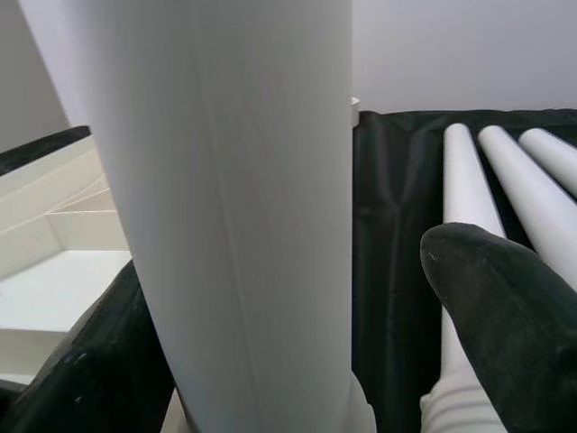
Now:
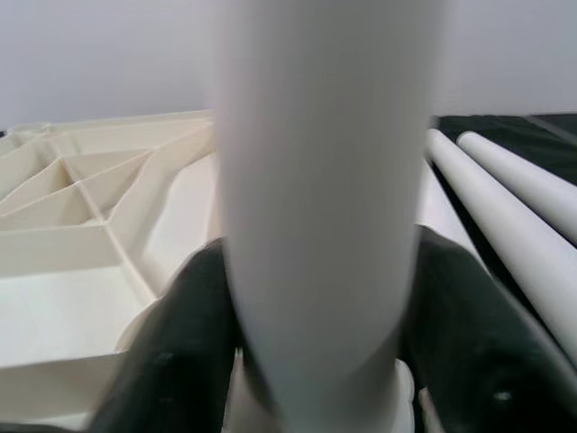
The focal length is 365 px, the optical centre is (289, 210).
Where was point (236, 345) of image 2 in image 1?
on the gripper
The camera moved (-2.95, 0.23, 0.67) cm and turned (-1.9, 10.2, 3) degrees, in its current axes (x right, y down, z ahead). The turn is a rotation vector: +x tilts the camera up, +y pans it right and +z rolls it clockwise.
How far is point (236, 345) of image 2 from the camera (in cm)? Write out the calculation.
Match in image 1: it moves with the camera, so can't triangulate
Depth by eye ≈ 6.7 cm
